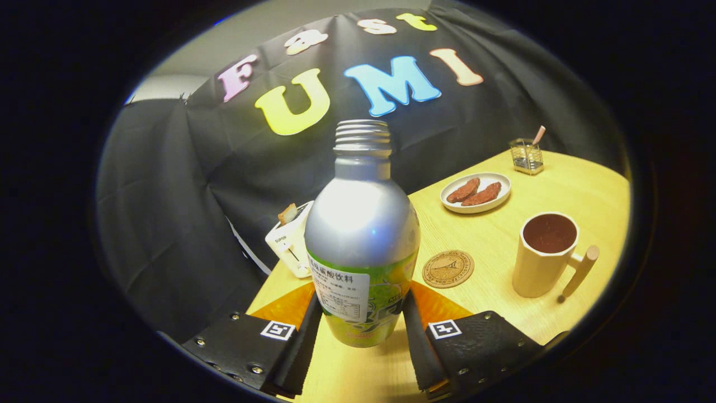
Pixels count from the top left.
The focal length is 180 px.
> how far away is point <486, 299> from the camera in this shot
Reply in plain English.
Around 18 centimeters.
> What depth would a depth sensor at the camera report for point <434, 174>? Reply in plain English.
I'd estimate 66 centimeters.
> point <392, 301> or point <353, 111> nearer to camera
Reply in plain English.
Point <392, 301>.
